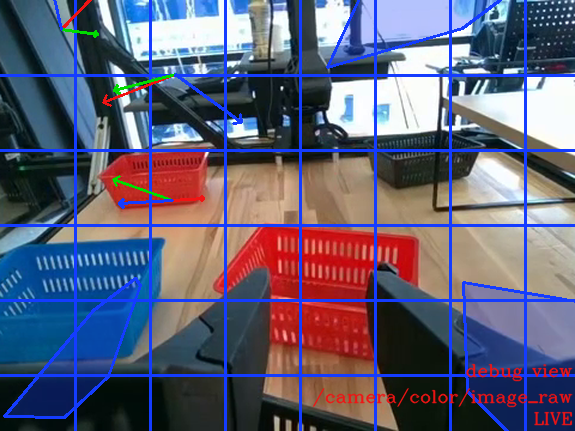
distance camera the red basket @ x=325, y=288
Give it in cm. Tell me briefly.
Around 38.0 cm.
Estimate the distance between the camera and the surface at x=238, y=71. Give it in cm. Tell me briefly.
Somewhere near 117.1 cm.
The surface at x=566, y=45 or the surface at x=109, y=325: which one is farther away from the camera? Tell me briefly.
That would be the surface at x=566, y=45.
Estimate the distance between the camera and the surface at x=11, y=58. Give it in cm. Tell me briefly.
Roughly 201.0 cm from the viewpoint.
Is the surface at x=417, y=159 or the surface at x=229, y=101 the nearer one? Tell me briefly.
The surface at x=417, y=159 sits closer.
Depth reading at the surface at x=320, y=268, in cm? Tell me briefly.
It's about 38.4 cm away.
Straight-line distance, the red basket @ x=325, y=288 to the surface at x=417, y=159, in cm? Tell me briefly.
It comes to 28.6 cm.
